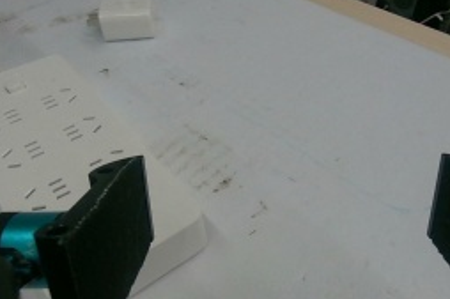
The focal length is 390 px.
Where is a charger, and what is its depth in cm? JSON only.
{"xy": [126, 18], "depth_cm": 36.8}
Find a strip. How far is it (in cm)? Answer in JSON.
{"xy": [52, 147], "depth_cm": 24.1}
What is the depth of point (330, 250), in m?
0.23
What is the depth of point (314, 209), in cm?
24.9
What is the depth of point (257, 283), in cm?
21.5
